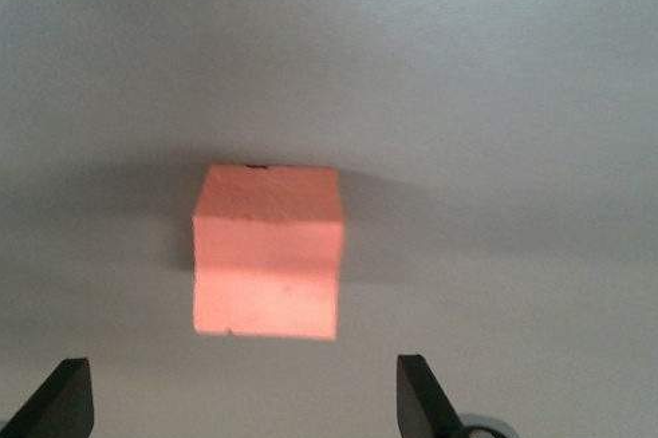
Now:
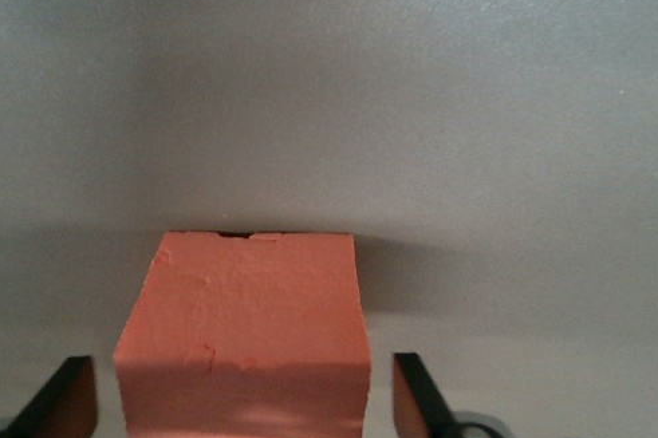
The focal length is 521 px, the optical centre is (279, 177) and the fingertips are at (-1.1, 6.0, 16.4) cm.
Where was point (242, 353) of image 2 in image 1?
[268, 218]
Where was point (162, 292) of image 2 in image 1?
[216, 191]
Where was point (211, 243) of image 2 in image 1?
[242, 170]
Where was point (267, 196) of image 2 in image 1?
[279, 141]
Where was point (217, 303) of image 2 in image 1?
[251, 197]
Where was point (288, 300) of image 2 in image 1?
[295, 198]
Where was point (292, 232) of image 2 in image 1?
[296, 165]
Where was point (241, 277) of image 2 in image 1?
[265, 187]
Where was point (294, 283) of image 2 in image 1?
[298, 190]
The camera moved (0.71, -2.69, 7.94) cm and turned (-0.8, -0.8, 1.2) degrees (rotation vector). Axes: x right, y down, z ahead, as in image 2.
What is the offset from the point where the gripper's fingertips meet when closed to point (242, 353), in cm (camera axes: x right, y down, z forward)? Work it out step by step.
Same point in image 1: (268, 218)
Lens distortion: small
Corrected for the turn = (268, 218) rotated by (0.8, 0.8, -1.2) degrees = (276, 211)
Shift in y = 211 - 353 = -142 px
Pixels from centre = 211 - 177 = 34 px
Depth = (focal length · move down - pixels from centre · move ahead) / shift = (521 · (-2.69) - 34 · 7.94) / (-142) = (-1401.49 - 269.96) / (-142) = -1671.45 / (-142) = 11.8 cm
Right of the camera = (x - centre x) · depth / focal length = (242 - 279) · 11.8 / 521 = -0.8 cm
Down from the camera = (y - centre y) · depth / focal length = (353 - 177) · 11.8 / 521 = 4.0 cm
From the fingertips = (right, down, depth) - fingertips = (-0.8, 4.0, 11.8) - (-1.1, 6.0, 16.4) = (0.3, -2.0, -4.6) cm
Between the fingers? no
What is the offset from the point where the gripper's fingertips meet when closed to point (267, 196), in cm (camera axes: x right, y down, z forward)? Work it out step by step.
Same point in image 1: (279, 141)
Lens distortion: small
Corrected for the turn = (279, 141) rotated by (0.8, 0.8, -1.2) degrees = (285, 134)
Shift in y = 134 - 196 = -62 px
Pixels from centre = 134 - 177 = -43 px
Depth = (focal length · move down - pixels from centre · move ahead) / shift = (521 · (-2.69) - (-43) · 7.94) / (-62) = (-1401.49 - (-341.42)) / (-62) = -1060.07 / (-62) = 17.1 cm
Right of the camera = (x - centre x) · depth / focal length = (267 - 279) · 17.1 / 521 = -0.4 cm
Down from the camera = (y - centre y) · depth / focal length = (196 - 177) · 17.1 / 521 = 0.6 cm
From the fingertips = (right, down, depth) - fingertips = (-0.4, 0.6, 17.1) - (-1.1, 6.0, 16.4) = (0.7, -5.4, 0.7) cm
Between the fingers? no
